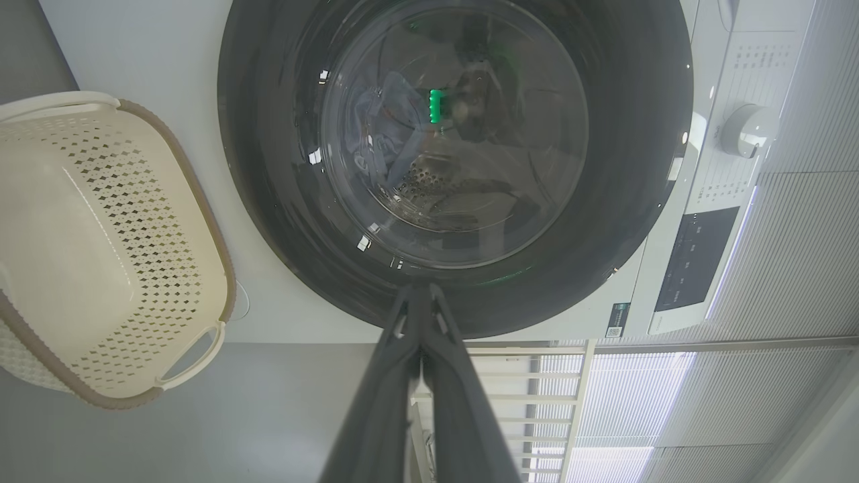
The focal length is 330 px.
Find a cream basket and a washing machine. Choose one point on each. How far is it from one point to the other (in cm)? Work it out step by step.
Cream basket: at (117, 282), depth ≈ 44.4 cm
Washing machine: at (484, 146), depth ≈ 40.6 cm
Offset in the image plane ≈ 54.5 cm
Depth offset = 44.4 - 40.6 = 3.8 cm
Total distance = √(offset in the image plane² + depth offset²) = √(54.5² + 3.8²) = 54.6 cm
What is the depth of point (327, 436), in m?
1.05
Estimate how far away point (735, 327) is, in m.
0.72
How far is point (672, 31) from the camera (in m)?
0.28
